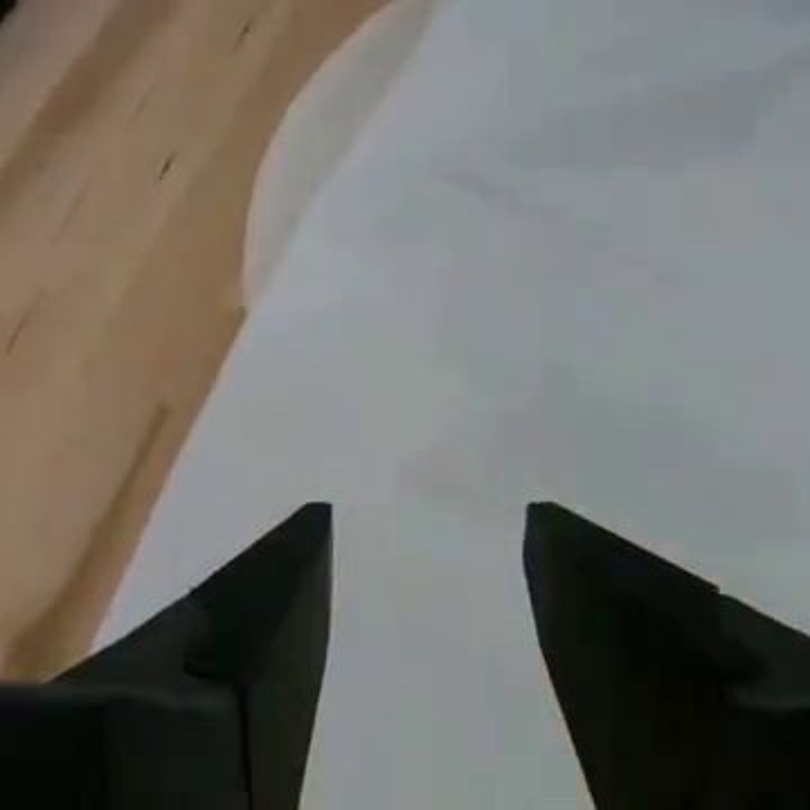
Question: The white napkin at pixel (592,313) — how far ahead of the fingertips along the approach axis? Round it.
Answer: About 18cm

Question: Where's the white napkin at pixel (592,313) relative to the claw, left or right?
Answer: Right

